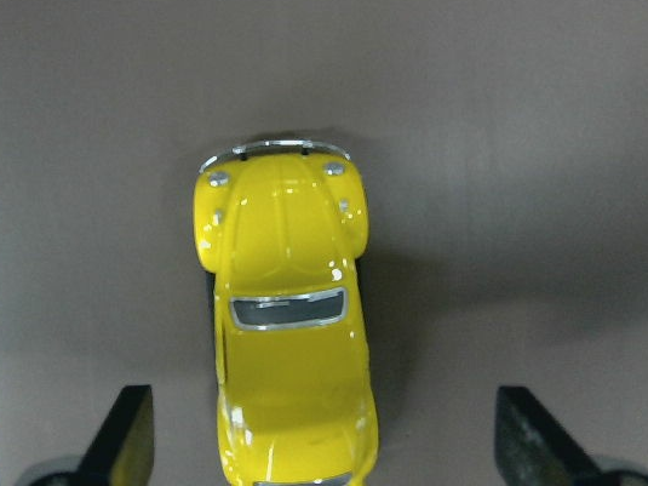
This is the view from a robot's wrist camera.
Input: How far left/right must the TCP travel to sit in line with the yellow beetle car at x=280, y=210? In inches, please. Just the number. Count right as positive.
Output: -0.5
